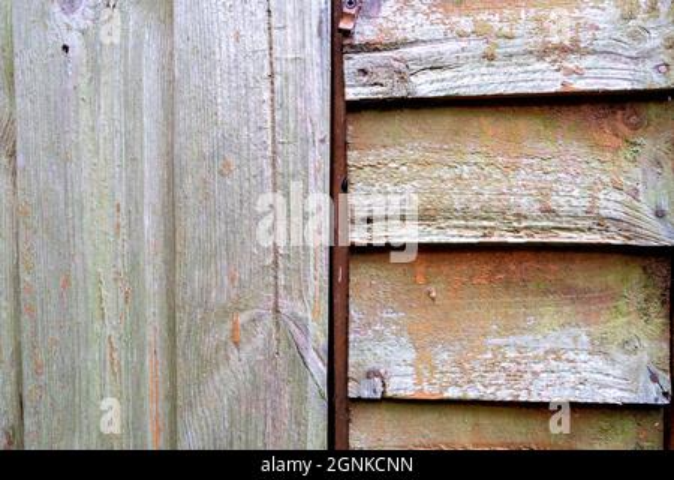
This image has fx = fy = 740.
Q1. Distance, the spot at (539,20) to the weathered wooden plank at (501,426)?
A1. 306 mm

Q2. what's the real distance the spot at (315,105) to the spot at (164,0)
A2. 144 mm

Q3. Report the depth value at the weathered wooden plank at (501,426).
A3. 569 mm

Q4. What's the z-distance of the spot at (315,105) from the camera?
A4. 557 mm

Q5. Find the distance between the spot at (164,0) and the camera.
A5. 571 mm

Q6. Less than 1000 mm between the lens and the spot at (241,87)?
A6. yes

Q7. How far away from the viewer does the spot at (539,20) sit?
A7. 542 mm

